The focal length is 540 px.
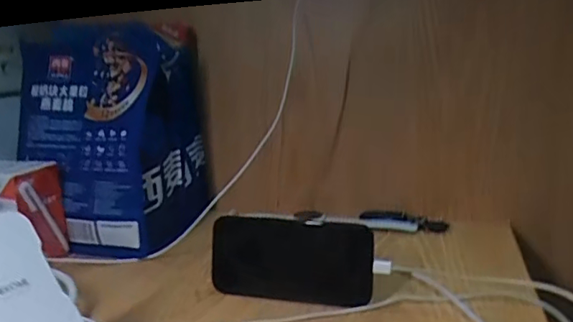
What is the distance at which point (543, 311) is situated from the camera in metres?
0.440

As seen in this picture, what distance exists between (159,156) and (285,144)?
0.575 feet

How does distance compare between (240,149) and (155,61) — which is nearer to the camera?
(155,61)

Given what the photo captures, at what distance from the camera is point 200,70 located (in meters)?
0.732

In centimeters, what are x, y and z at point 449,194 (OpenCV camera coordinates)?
(22.5, 4.6, 74.5)

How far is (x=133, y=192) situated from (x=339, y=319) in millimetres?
266

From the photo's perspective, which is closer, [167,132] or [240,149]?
[167,132]

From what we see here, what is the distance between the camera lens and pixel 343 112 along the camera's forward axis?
586 mm

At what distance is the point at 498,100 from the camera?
0.536 metres

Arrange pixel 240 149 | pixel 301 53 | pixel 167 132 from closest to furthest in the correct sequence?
pixel 167 132 < pixel 301 53 < pixel 240 149

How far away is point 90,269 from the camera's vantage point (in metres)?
0.555

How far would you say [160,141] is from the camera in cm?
62.5

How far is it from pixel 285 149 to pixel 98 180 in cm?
24.5

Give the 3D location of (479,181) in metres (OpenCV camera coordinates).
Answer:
(0.257, 0.027, 0.722)

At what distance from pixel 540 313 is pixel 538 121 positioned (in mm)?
251

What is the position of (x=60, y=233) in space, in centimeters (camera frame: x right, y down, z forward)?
(-25.3, 8.1, 60.6)

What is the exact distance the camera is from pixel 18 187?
0.550 m

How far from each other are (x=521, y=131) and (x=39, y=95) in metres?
0.568

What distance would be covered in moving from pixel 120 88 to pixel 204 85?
162 mm

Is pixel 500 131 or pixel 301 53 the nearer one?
pixel 500 131

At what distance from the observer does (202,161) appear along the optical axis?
2.455 ft

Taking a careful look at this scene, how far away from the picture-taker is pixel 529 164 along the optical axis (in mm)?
700

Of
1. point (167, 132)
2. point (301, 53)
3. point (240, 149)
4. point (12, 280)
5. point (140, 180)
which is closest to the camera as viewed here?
point (12, 280)
